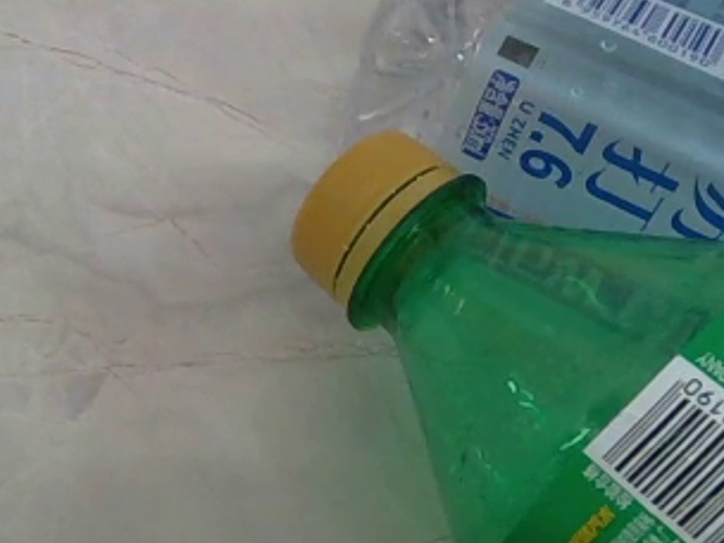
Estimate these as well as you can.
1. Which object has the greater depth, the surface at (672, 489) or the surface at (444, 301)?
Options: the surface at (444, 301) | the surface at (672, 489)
the surface at (444, 301)
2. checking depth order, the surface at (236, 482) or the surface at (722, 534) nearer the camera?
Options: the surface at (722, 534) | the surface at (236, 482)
the surface at (722, 534)
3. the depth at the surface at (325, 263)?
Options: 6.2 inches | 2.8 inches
6.2 inches
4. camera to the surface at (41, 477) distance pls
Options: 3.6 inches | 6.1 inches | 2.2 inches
6.1 inches
